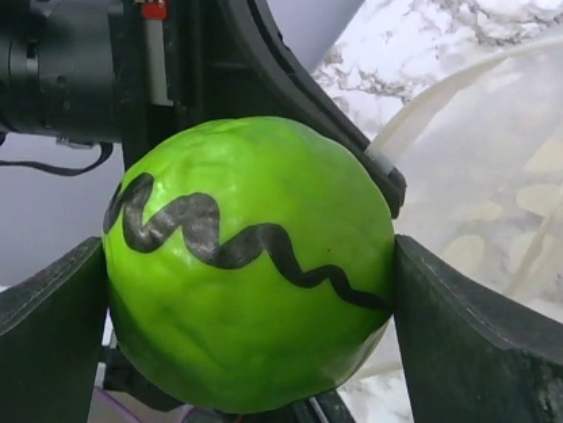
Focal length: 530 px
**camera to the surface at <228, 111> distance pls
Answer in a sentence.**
I'd estimate 7.6 inches.

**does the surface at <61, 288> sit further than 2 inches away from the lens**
yes

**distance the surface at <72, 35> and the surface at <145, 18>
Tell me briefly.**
Best guess: 1.5 inches.

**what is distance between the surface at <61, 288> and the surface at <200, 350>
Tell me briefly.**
About 1.2 inches, straight-line.

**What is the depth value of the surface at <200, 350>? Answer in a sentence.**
The camera is 4.5 inches from the surface at <200, 350>.

